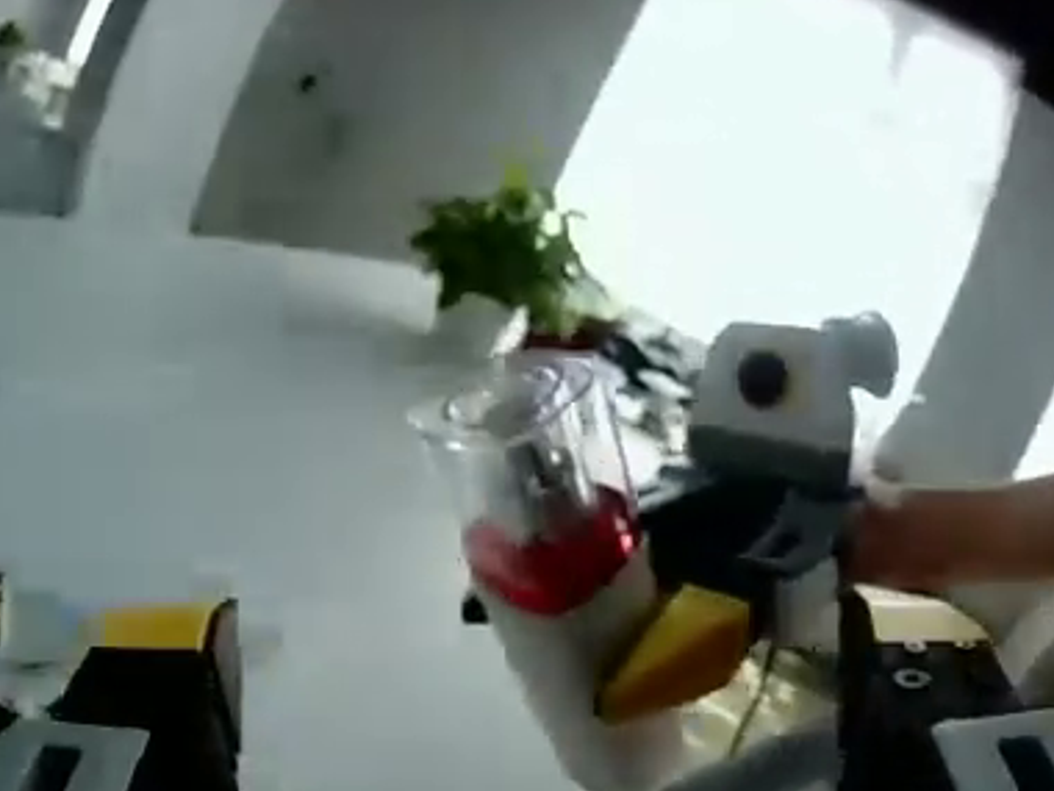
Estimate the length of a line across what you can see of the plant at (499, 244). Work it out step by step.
Physical size ≈ 30.2 cm
Endpoints: (425, 226), (582, 264)
Size in the image = √((582 - 425)² + (264 - 226)²) = 162 px
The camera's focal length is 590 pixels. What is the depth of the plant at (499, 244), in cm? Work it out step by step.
Depth = focal length × physical size / size in the image = 590 × 30.2 / 162 = 110.0 cm
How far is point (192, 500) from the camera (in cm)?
42.2
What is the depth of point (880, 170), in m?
1.960
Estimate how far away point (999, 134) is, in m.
1.693
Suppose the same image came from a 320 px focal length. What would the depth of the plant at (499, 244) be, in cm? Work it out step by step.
Depth = focal length × physical size / size in the image = 320 × 30.2 / 162 = 59.7 cm
